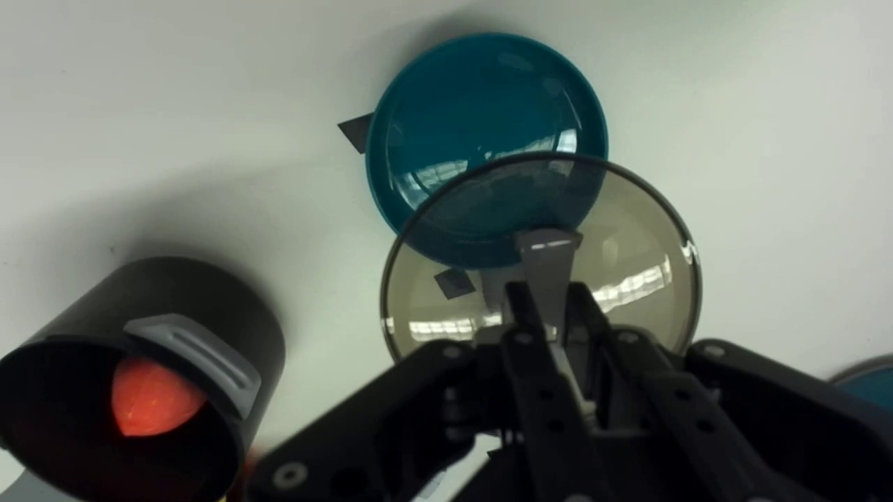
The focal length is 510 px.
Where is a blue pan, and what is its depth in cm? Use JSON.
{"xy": [481, 97], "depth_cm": 24.5}
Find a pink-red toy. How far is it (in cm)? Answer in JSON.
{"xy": [153, 398], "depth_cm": 26.8}
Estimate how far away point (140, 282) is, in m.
0.247
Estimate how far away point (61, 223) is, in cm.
27.5
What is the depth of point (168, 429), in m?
0.281
